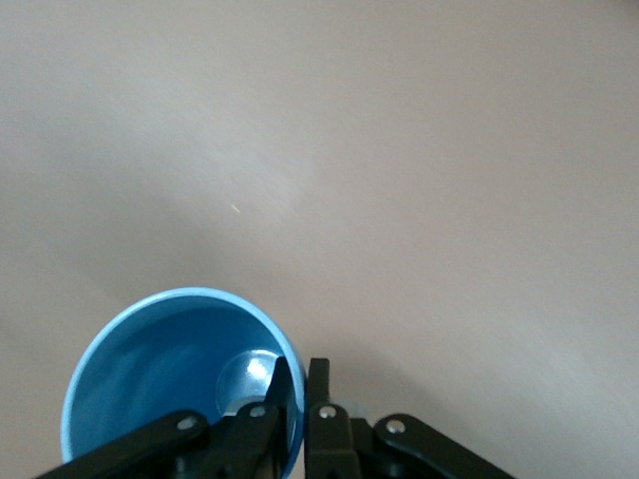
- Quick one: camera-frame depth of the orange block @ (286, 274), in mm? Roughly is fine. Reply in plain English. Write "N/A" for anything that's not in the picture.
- N/A
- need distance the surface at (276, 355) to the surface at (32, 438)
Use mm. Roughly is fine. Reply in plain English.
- Taking depth into account, the surface at (276, 355) and the surface at (32, 438) are 235 mm apart.
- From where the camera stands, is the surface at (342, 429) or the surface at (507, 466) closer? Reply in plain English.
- For the surface at (342, 429) versus the surface at (507, 466), closer to the camera is the surface at (342, 429).
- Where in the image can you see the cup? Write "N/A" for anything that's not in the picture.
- (167, 378)
